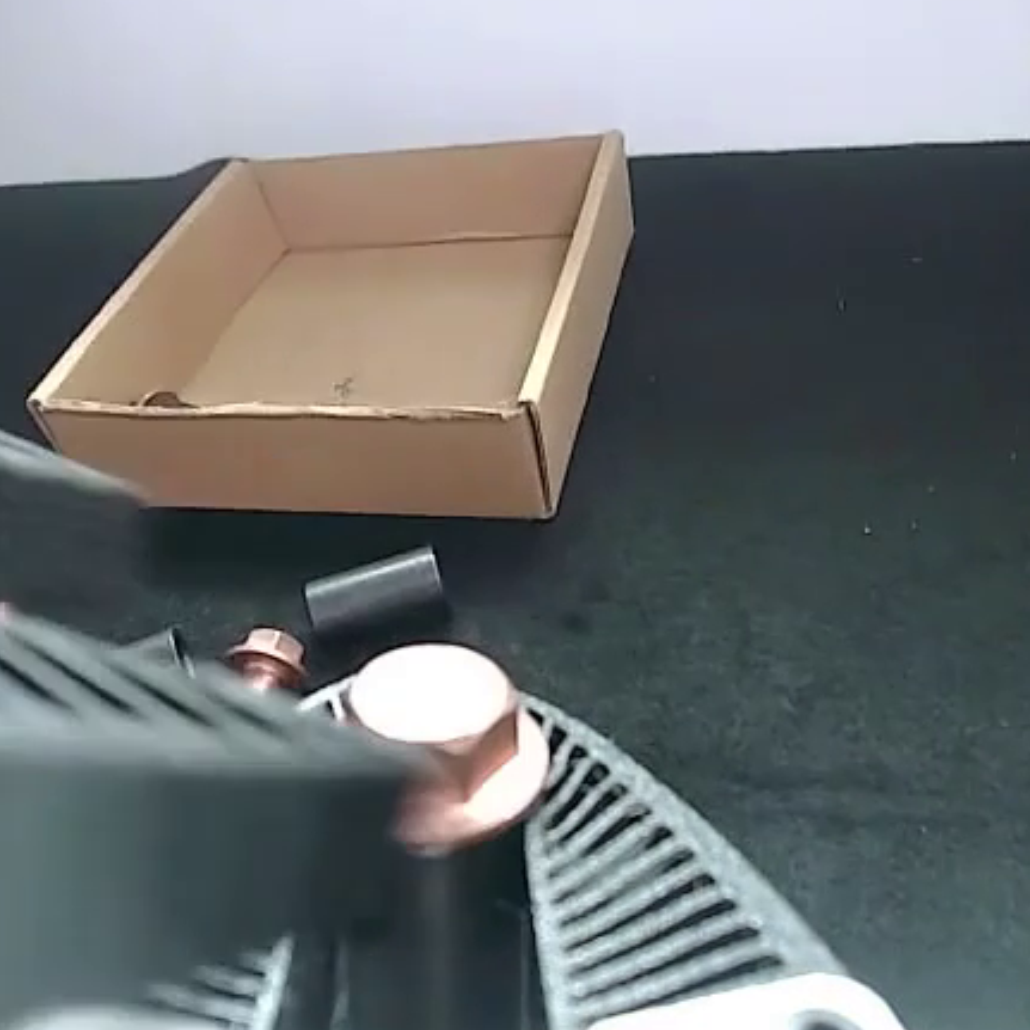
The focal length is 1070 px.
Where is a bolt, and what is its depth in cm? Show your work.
Location: (268, 660)
Edges: (225, 659), (302, 659)
Size in pixels = 302 - 225 = 77 px
Real size ~ 1.8 cm
Depth = focal length * real size / size in pixels = 1070 * 1.8 / 77 = 25.0 cm
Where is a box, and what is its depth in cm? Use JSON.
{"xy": [369, 330], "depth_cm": 37.5}
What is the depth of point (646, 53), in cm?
41.6
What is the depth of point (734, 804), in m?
0.221
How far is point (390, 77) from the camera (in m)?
0.449
